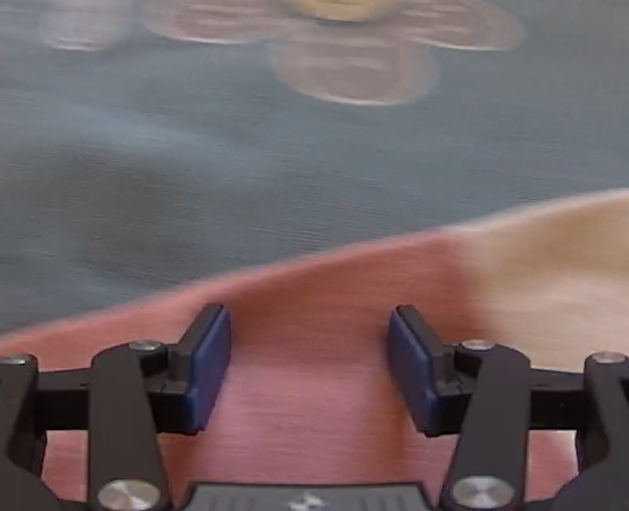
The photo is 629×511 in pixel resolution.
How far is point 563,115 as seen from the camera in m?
0.234

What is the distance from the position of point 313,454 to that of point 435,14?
228mm

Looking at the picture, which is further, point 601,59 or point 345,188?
point 601,59

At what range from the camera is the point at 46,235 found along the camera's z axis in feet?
0.611

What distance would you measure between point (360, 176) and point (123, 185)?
83mm

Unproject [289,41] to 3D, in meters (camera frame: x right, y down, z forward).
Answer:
(-0.011, -0.096, 0.260)

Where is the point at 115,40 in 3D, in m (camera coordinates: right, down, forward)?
(-0.094, -0.099, 0.259)

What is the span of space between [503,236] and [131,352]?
0.126 m

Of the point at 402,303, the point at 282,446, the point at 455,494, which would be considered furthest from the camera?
the point at 402,303

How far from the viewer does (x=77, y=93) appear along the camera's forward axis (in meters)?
0.233

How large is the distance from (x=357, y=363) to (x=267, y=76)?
0.450 feet

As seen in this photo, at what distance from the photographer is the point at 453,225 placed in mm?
195

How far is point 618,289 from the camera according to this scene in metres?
0.171

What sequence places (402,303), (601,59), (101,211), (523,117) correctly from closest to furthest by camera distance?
(402,303), (101,211), (523,117), (601,59)

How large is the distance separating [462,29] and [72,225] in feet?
0.663

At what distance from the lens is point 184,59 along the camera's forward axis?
0.250 metres

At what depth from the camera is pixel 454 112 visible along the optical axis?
0.232 metres

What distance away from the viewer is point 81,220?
191 millimetres

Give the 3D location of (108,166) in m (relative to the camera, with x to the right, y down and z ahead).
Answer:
(-0.074, -0.031, 0.207)

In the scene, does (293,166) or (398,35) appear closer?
(293,166)

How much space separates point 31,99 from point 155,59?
58 mm

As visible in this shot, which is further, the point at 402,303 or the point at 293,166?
the point at 293,166

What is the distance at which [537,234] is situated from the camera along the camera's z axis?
0.186 m
